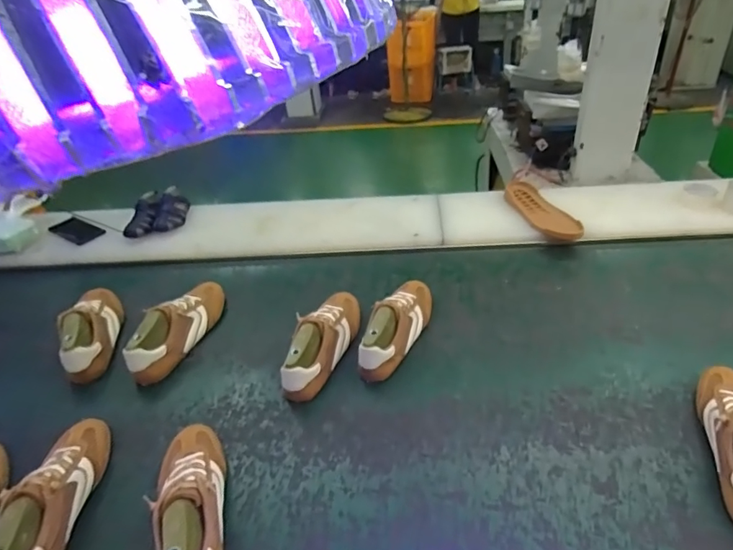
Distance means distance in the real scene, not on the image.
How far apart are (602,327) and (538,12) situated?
130.0 cm

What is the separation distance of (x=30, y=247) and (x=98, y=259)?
21.0 cm

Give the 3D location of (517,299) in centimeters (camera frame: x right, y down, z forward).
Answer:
(34.3, 5.6, 102.9)

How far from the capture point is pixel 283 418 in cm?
84.1

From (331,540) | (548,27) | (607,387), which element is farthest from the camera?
(548,27)

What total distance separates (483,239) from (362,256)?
317 millimetres

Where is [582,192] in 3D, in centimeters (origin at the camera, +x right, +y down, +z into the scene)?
(65.5, -25.1, 135.7)

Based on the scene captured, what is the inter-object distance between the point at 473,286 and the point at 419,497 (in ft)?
1.713

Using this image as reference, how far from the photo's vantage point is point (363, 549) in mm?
635

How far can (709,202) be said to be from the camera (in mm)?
1179

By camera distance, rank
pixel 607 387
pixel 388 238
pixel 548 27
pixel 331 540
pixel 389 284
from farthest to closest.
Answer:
pixel 548 27 → pixel 388 238 → pixel 389 284 → pixel 607 387 → pixel 331 540

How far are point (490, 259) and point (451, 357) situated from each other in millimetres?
335

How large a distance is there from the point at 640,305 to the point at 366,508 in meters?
0.713

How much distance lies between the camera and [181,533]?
1.987 feet

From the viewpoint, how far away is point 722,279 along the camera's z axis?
0.961 metres

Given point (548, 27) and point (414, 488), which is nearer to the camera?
point (414, 488)

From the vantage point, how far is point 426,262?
115.7 cm

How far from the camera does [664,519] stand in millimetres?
613

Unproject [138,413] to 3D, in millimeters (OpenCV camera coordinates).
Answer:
(-413, 254, 907)

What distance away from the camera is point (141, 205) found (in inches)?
53.12

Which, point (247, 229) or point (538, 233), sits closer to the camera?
point (538, 233)

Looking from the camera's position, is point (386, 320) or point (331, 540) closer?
point (331, 540)

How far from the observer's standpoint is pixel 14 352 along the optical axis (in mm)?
1152
